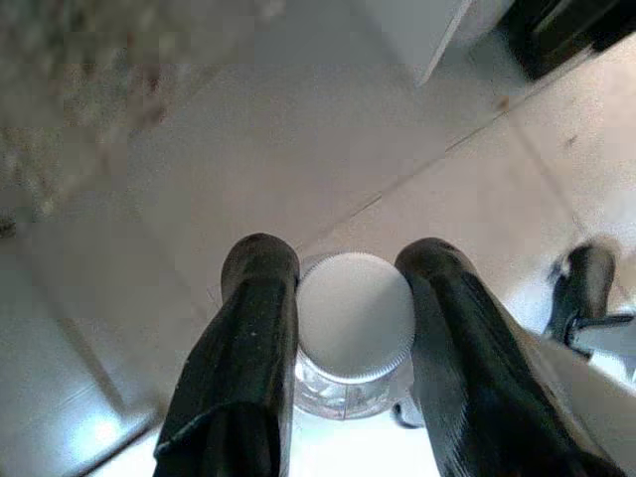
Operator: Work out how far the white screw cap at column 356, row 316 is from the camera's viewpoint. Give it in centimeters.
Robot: 8.6 centimeters.
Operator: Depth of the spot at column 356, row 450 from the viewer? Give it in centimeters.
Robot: 67.2 centimeters.
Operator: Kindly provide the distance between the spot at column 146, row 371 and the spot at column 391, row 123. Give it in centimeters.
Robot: 60.7 centimeters.
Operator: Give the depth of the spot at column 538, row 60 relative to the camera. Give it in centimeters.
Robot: 56.0 centimeters.
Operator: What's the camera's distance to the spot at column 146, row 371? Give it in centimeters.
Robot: 72.8 centimeters.
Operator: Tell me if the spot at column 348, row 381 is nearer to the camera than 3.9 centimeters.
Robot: No.
